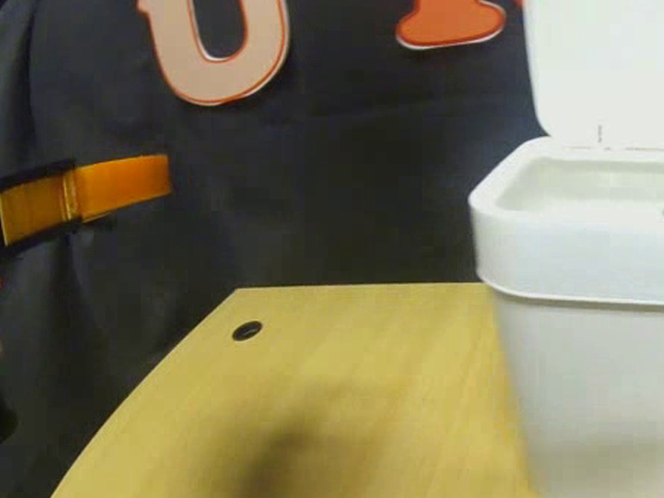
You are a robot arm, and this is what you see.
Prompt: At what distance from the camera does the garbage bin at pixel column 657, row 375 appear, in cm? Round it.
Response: 18 cm

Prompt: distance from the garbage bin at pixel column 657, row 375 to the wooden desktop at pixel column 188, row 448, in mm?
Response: 521 mm

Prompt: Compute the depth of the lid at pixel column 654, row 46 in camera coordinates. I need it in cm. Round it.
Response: 26 cm

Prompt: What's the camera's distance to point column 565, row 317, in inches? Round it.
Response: 8 in

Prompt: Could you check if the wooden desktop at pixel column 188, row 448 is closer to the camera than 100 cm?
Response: yep

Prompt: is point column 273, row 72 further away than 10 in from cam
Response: yep

